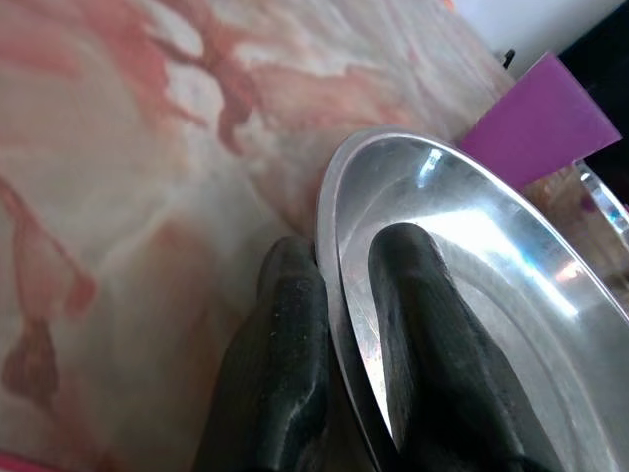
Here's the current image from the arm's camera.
<question>Which object has the greater depth, point (x=458, y=136) or the plate at (x=475, y=296)?</question>
<answer>point (x=458, y=136)</answer>
<question>Could you figure out which of point (x=231, y=157) and point (x=31, y=456) is farther away?</question>
<answer>point (x=231, y=157)</answer>
<question>Find the depth of point (x=29, y=295). [metres]</question>
<answer>about 0.084 m</answer>
<question>Estimate the distance from the camera to point (x=558, y=318). [metres]</question>
<answer>about 0.203 m</answer>
<question>Camera distance of point (x=448, y=43)? [metres]</question>
<answer>about 0.542 m</answer>
<question>Has point (x=215, y=133) got more than 0.21 m of space between it and the camera?</question>
<answer>no</answer>
<question>Measure how far the plate at (x=475, y=296) and point (x=231, y=157) are from each other. [metres]</question>
<answer>about 0.134 m</answer>
<question>Find the real distance, not the image one, between point (x=31, y=456) and point (x=448, y=43). [metres]</question>
<answer>about 0.603 m</answer>
